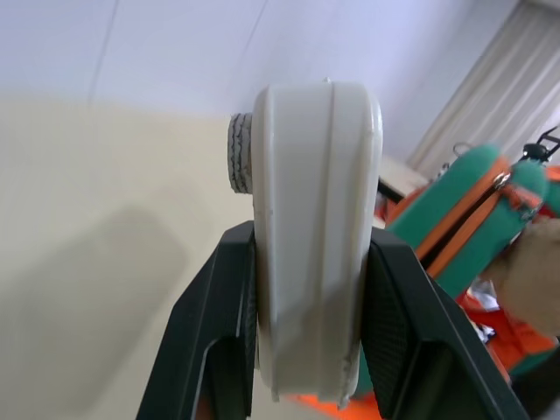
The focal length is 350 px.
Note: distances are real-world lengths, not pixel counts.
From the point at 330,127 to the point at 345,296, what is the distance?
36mm

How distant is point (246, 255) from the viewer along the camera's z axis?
0.237 feet

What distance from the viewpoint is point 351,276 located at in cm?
7.4

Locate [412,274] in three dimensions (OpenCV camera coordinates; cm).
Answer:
(2.5, 1.2, 6.6)

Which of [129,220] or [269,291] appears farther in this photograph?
[129,220]

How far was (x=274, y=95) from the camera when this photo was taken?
0.244 ft

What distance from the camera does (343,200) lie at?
7.2 cm

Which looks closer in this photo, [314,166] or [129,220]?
[314,166]

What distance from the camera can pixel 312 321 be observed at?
0.078 m

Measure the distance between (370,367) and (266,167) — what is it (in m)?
0.049

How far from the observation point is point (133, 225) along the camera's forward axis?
0.959ft

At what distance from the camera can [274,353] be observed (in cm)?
8.1

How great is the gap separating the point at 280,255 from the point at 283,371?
31 millimetres

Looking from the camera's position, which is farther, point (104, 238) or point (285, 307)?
point (104, 238)

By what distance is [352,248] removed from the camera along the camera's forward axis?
0.239 feet

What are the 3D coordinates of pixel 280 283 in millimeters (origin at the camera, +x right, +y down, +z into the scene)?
(0, 16, 75)

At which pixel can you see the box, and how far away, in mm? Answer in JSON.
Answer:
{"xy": [315, 201], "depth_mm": 73}

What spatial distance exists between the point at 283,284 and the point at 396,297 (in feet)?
0.079
